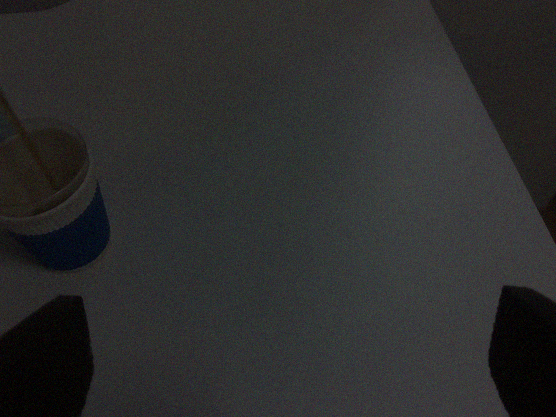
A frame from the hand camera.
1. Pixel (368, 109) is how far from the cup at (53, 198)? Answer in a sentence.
It comes to 310 mm.
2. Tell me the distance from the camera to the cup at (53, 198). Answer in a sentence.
I'd estimate 323 mm.
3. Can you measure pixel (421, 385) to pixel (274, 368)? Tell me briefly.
Estimated: 99 mm.
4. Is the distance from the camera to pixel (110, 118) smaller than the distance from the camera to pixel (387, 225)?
Nope
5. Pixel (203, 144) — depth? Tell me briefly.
About 483 mm.
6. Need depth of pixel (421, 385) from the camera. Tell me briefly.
Depth: 350 mm.
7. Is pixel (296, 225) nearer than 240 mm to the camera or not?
Nope
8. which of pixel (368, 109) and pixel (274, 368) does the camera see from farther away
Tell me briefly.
Pixel (368, 109), by depth.
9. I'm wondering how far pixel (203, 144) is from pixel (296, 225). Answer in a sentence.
They're about 124 mm apart.
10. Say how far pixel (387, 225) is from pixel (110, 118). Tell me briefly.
Close to 278 mm.
